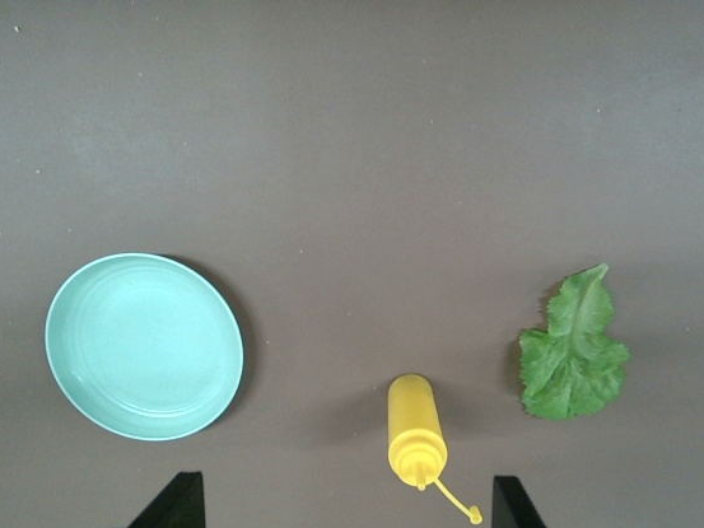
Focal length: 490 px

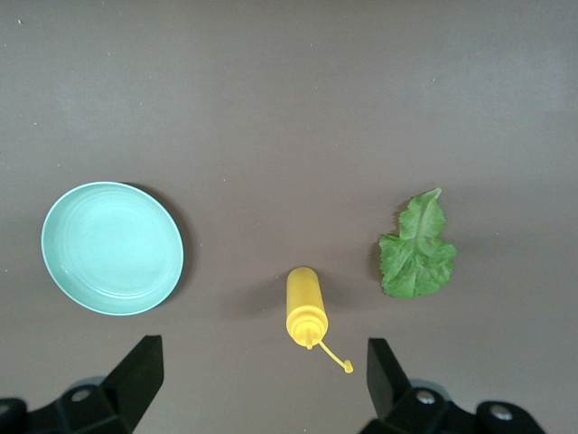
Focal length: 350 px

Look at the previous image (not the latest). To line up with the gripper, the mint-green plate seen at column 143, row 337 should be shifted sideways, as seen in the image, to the right.
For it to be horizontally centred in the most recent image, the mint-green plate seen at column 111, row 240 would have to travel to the right.
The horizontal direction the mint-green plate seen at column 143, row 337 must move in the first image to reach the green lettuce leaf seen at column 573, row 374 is right.
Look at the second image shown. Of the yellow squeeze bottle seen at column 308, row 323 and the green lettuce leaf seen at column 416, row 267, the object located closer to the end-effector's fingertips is the yellow squeeze bottle.
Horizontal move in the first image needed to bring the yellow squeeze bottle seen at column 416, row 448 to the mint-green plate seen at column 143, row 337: left.
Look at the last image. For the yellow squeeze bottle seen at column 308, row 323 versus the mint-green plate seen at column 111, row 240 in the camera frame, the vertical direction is down.
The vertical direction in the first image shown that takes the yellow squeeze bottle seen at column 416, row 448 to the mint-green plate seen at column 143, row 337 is up.
